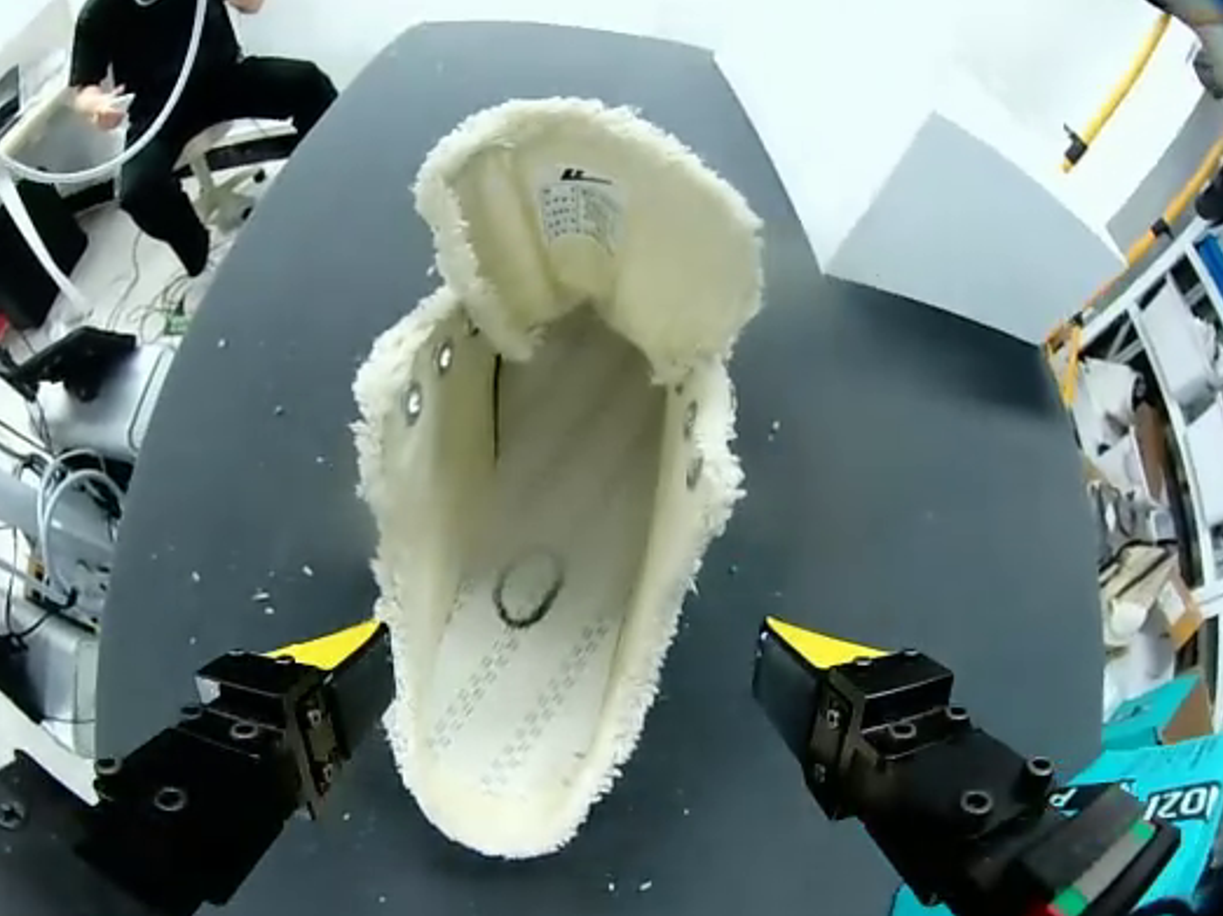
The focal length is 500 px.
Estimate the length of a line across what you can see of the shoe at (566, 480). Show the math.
Physical size ≈ 8.2 cm
Edges: (359, 461), (737, 497)
Apparent size = sqrt((737 - 359)^2 + (497 - 461)^2) = 380 px
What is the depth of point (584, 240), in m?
0.141
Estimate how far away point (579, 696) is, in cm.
16.2
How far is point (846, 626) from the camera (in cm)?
19.4
